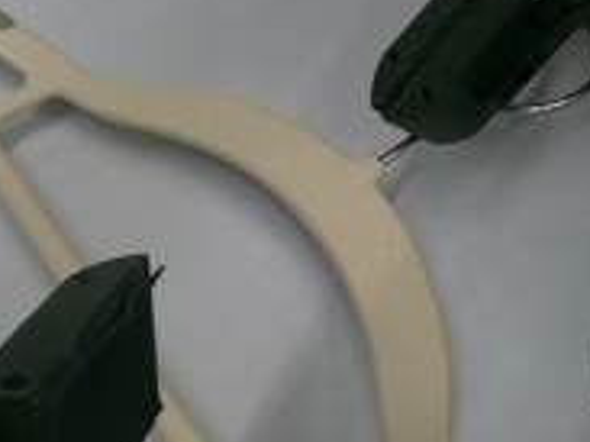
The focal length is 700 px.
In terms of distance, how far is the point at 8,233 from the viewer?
0.17 meters

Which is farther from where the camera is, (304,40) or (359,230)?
(304,40)

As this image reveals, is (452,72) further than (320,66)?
No

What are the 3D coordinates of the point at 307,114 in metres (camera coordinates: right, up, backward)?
(0.004, 0.028, -0.190)

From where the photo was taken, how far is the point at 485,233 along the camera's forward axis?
0.555 ft

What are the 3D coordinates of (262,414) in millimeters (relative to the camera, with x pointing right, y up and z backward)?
(-7, -40, -143)

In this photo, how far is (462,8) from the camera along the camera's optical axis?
0.492 ft

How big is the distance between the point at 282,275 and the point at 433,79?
55 millimetres

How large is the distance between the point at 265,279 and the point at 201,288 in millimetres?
15

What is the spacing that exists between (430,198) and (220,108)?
2.33 inches

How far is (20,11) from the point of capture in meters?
0.21

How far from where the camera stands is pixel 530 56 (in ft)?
0.49

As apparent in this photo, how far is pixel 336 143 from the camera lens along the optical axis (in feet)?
0.61

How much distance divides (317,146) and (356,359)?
56 millimetres

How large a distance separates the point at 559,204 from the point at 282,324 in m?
0.08

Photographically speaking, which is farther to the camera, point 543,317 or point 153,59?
point 153,59

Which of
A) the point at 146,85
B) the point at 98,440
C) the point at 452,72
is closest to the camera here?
the point at 98,440

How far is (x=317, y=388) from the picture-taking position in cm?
14.6

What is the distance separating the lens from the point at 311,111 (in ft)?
0.63

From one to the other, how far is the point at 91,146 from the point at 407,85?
8.3 cm

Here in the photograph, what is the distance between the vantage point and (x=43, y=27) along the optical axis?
208 mm

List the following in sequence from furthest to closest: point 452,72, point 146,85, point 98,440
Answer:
point 146,85
point 452,72
point 98,440

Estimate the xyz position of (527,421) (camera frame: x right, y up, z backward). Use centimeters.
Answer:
(4.9, -4.2, -14.3)
